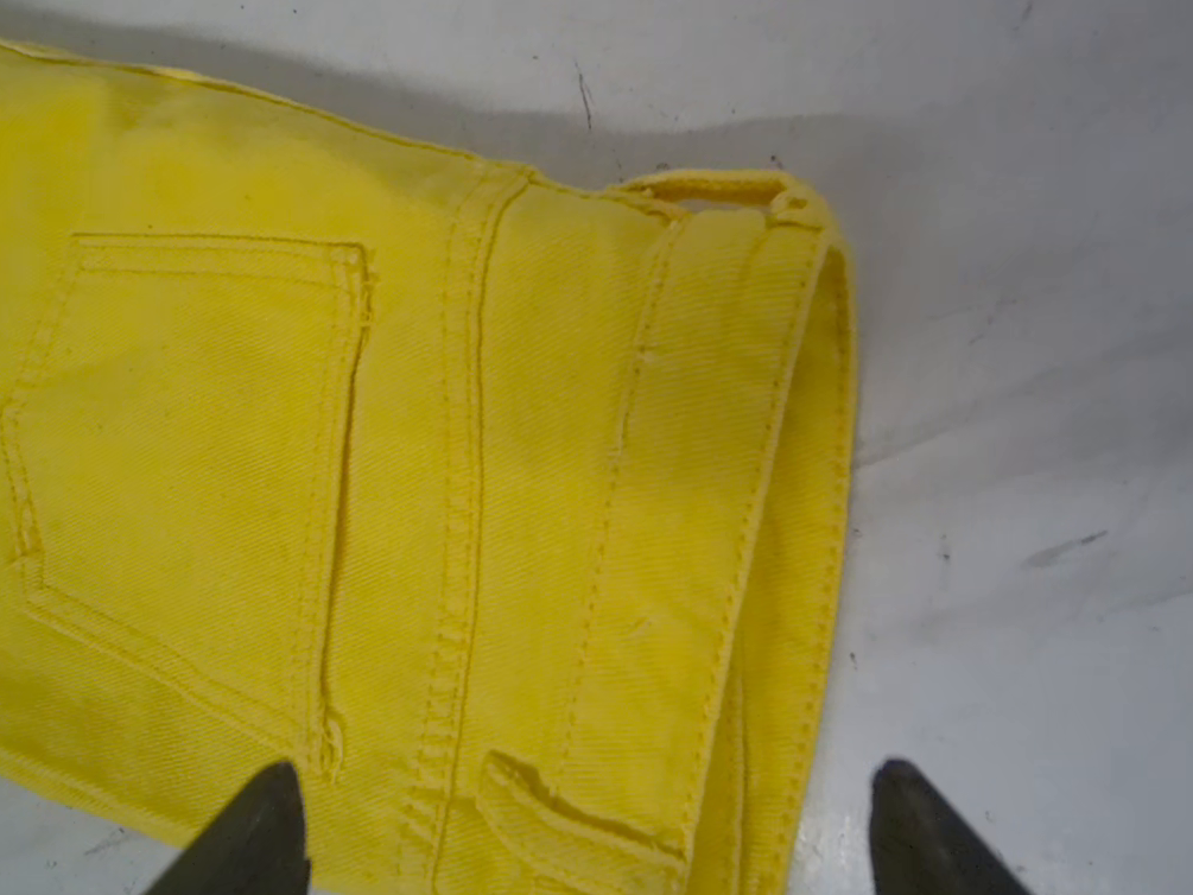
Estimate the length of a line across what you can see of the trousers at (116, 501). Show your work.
Real size ~ 19.8 cm
Opposite edges: (57, 801), (201, 78)
Apparent size = sqrt((201 - 57)**2 + (801 - 78)**2) = 737 px
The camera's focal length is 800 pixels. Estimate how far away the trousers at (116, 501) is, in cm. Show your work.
Depth = focal length * real size / apparent size = 800 * 19.8 / 737 = 21.5 cm
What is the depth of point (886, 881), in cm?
8.8
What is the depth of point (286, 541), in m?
0.200
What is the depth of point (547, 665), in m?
0.177
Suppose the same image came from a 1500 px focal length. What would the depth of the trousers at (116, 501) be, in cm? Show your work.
Depth = focal length * real size / apparent size = 1500 * 19.8 / 737 = 40.3 cm
